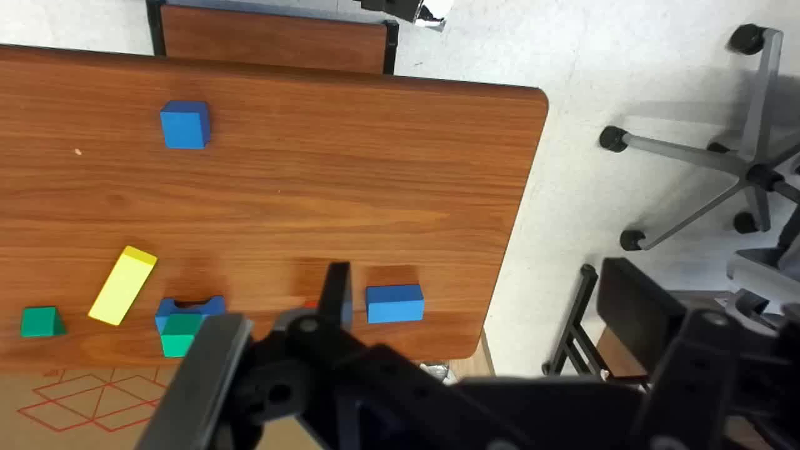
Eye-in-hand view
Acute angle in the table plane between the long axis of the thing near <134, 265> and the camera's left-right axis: 52°
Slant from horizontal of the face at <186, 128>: 2°
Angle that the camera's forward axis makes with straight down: 34°
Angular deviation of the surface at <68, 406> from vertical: 14°
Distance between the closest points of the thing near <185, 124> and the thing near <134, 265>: 12.8 cm
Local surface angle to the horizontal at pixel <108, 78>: 0°
